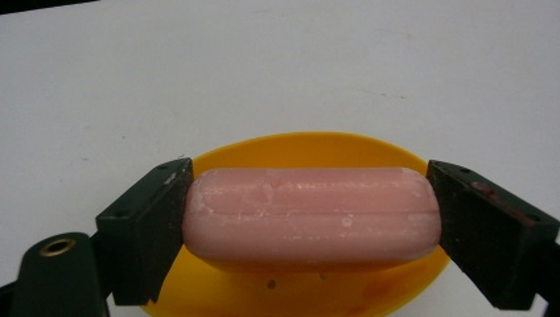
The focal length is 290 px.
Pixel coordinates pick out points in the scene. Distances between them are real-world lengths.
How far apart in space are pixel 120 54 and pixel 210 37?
2.93 inches

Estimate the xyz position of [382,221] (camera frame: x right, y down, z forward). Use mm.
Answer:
(27, 17, 77)

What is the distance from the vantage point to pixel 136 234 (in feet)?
0.204

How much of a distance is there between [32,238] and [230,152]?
0.132 meters

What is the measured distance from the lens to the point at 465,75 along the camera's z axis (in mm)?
218

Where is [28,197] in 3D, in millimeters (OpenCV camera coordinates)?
(-152, 23, 172)

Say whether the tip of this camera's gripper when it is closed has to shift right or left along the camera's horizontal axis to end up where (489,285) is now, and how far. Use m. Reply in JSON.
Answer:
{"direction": "right", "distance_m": 0.042}

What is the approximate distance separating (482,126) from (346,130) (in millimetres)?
94

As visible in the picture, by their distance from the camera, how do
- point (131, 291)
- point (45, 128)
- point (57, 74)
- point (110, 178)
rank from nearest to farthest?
point (131, 291) < point (110, 178) < point (45, 128) < point (57, 74)

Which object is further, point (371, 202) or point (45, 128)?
point (45, 128)

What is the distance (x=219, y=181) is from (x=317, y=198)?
28mm

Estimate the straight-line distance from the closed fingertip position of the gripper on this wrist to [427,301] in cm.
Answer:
9.5

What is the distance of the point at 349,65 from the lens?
0.734 feet

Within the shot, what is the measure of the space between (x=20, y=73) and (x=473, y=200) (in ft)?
1.005

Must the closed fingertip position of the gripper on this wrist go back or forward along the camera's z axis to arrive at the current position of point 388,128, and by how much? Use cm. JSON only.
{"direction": "forward", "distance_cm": 8.0}

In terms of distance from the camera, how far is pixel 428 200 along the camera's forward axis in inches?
3.19

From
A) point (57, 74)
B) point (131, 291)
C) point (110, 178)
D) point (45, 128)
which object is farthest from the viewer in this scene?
point (57, 74)

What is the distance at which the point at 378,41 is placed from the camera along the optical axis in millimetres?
237

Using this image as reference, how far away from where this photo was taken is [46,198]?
0.171 m

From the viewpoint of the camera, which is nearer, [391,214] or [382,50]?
[391,214]

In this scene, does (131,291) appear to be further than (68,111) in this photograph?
No

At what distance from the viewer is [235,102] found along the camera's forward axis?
207mm

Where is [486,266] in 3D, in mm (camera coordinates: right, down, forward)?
(51, 27, 70)

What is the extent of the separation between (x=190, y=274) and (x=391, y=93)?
17.7cm

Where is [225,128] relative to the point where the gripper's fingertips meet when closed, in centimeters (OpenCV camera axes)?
(-4.7, -2.8, 8.2)

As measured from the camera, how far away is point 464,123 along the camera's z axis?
0.196 m

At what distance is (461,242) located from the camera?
0.256 ft
